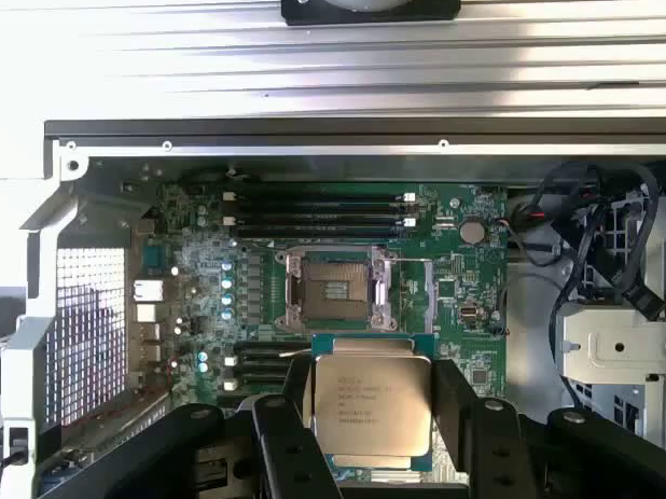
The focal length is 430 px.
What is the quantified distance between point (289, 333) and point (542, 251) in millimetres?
231

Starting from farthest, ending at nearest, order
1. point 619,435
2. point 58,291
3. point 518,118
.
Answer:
point 58,291, point 518,118, point 619,435

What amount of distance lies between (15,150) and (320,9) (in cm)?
27.4

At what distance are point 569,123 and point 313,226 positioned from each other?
0.207 meters

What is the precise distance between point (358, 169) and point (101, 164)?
0.166 metres

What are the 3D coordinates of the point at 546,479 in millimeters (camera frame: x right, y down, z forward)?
(47, 51, 92)

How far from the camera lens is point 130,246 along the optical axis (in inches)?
13.33

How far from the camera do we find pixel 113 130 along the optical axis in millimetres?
212

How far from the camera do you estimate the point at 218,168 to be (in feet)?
1.086

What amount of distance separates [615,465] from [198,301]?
0.331 metres

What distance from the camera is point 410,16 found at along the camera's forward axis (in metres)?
0.373

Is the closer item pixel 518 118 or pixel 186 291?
pixel 518 118

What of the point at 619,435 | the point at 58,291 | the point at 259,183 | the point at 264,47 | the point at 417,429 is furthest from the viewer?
the point at 264,47

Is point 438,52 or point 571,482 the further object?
point 438,52

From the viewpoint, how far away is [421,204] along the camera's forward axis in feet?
1.168

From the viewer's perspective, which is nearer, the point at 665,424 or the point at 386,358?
the point at 386,358

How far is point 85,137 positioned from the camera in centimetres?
21.4

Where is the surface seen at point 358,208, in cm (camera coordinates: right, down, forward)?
(2.1, -3.4, 35.4)

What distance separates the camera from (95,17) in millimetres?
396

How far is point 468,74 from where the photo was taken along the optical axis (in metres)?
0.377

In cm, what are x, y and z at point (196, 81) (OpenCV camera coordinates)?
(-12.5, -15.5, 39.1)

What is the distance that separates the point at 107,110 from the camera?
39.5cm

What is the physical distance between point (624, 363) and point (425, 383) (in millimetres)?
210
